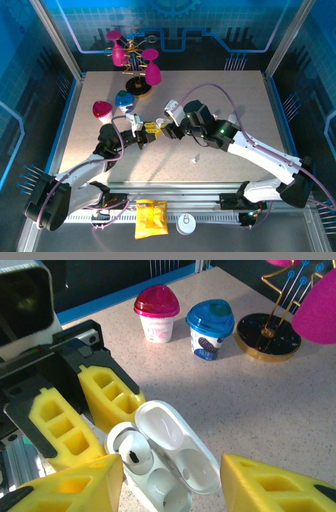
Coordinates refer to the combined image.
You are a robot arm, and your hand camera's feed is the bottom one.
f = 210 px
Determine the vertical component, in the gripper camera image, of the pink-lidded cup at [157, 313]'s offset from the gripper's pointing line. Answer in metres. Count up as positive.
+0.023

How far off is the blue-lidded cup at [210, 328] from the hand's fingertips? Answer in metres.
0.350

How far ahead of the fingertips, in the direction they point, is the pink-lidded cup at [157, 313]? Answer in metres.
0.386

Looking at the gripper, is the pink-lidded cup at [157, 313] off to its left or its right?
left

